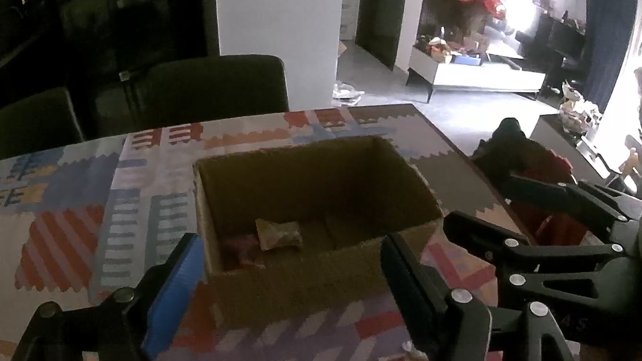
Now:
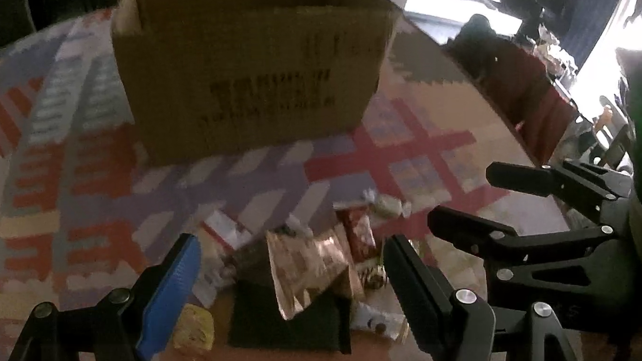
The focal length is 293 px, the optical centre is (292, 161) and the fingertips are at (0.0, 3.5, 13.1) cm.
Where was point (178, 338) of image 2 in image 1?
out of view
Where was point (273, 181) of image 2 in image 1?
[332, 340]
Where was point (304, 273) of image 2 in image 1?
out of view
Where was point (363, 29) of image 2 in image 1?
[413, 241]
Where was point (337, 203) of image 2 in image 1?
[382, 358]
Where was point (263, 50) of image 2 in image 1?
[332, 271]
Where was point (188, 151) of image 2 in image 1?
[262, 321]
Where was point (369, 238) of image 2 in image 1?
out of view
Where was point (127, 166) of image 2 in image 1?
[207, 327]
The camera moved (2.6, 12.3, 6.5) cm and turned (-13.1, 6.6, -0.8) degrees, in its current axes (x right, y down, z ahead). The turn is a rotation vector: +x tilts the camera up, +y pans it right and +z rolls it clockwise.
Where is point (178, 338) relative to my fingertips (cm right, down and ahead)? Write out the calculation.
Match in image 1: out of view, so can't triangulate
Depth by eye: about 17.4 cm
Right of the camera: about -8.3 cm
Down from the camera: about 12.9 cm
From the fingertips = (right, down, depth) - fingertips = (-8.3, 12.9, 17.4) - (0.0, 3.5, 13.1) = (-8.3, 9.4, 4.3) cm
Between the fingers? no
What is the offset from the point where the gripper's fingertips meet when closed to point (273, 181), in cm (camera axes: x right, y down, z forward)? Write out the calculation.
Match in image 1: (332, 340)
Lens distortion: too large to triangulate
Depth by eye: about 28.3 cm
Right of the camera = (x - centre x) * depth / focal length = (273 - 292) * 28.3 / 293 = -1.8 cm
Down from the camera = (y - centre y) * depth / focal length = (181 - 161) * 28.3 / 293 = 1.9 cm
From the fingertips = (right, down, depth) - fingertips = (-1.8, 1.9, 28.3) - (0.0, 3.5, 13.1) = (-1.8, -1.6, 15.2) cm
Between the fingers? no
